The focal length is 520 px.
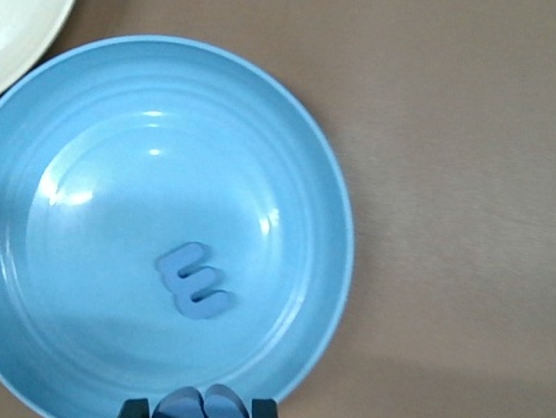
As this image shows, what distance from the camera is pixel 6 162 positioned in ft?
0.823

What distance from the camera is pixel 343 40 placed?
27.4 centimetres

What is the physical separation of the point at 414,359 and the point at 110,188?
7.16 inches

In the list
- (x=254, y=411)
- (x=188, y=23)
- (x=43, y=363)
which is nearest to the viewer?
(x=254, y=411)

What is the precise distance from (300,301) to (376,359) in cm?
5.4

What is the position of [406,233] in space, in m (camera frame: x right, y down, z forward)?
(0.066, 0.013, 0.273)

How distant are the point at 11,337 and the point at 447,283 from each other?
0.226 metres

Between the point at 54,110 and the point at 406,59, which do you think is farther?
the point at 406,59

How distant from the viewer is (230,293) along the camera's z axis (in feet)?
0.866

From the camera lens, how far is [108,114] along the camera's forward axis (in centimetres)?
26.2

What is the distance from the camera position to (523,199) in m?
0.275

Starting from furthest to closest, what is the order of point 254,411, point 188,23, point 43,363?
1. point 188,23
2. point 43,363
3. point 254,411

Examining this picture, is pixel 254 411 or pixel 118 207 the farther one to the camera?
pixel 118 207

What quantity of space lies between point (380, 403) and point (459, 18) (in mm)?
203

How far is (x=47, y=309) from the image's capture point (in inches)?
10.21

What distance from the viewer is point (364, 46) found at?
0.900 feet

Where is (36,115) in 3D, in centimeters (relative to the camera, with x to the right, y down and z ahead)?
(-12.1, -4.7, 25.2)

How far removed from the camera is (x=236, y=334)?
0.854ft

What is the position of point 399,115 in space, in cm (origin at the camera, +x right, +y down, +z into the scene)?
(6.2, -4.8, 27.4)

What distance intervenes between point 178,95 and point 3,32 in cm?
10.0

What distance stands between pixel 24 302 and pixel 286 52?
0.188 metres

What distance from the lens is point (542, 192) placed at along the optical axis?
0.903ft

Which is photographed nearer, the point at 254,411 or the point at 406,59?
the point at 254,411
